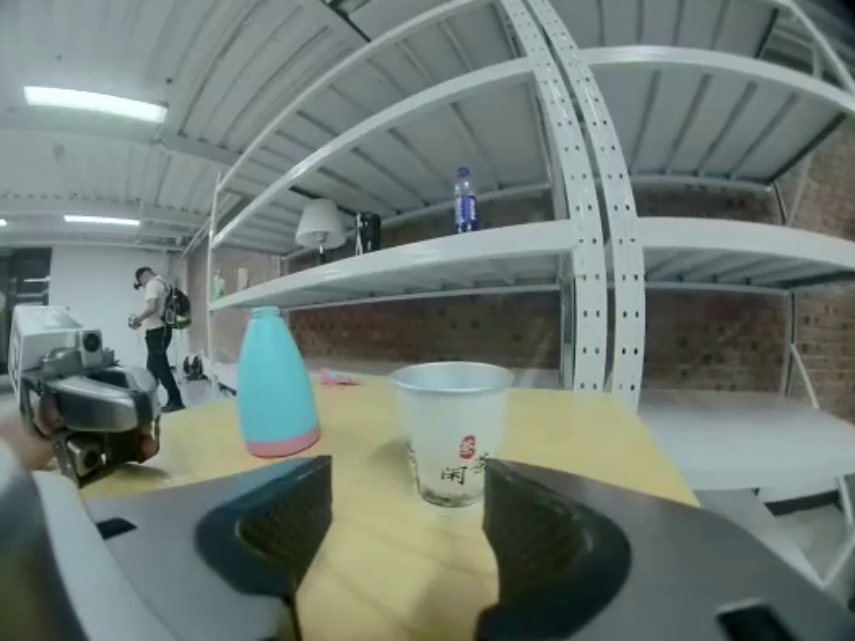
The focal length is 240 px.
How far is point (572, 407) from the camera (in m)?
0.311
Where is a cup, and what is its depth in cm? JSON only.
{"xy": [451, 433], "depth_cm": 12.5}
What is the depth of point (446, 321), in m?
1.189
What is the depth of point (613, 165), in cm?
29.5
